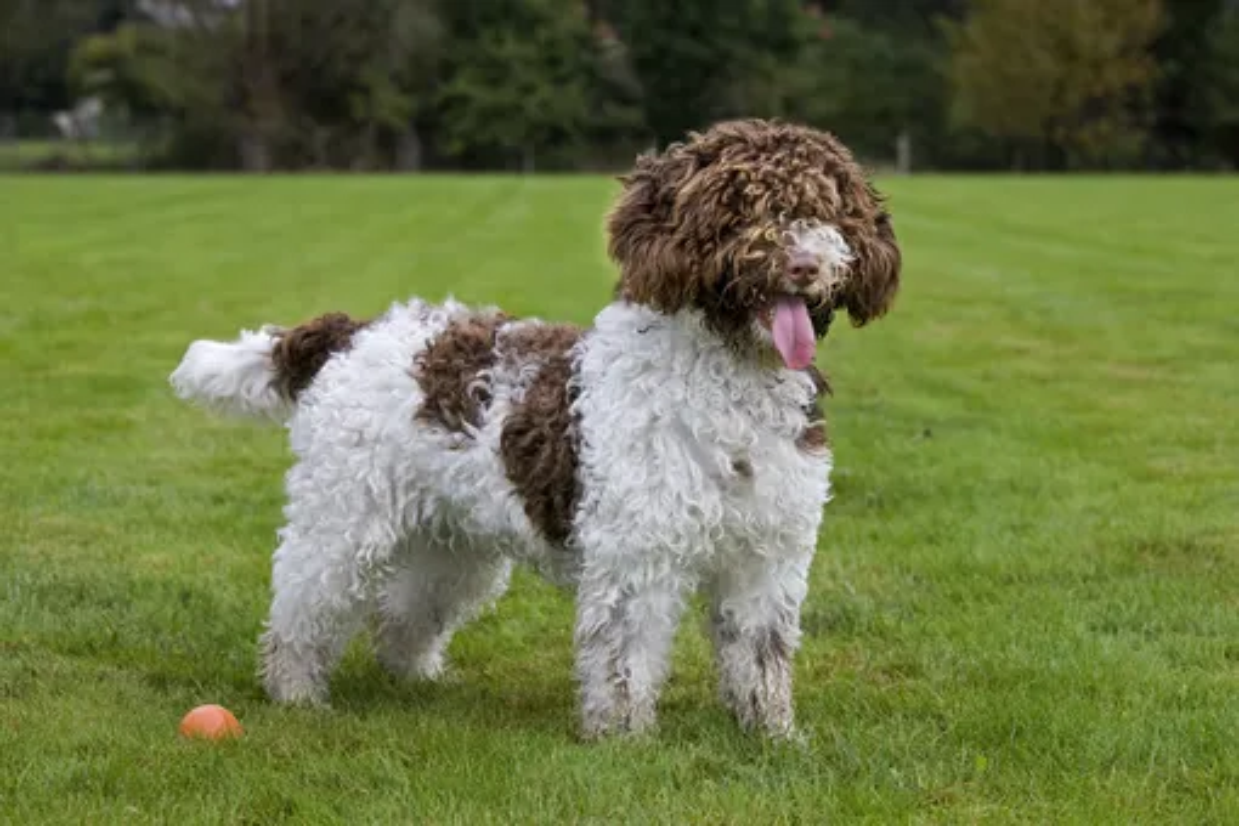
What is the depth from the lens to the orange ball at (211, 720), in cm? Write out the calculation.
Edges: (179, 726), (241, 726)
Actual size across the line of sight ~ 17.7 cm
Apparent size = 241 - 179 = 62 px
Focal length ~ 1740 px
Depth = focal length * actual size / apparent size = 1740 * 17.7 / 62 = 496.7 cm
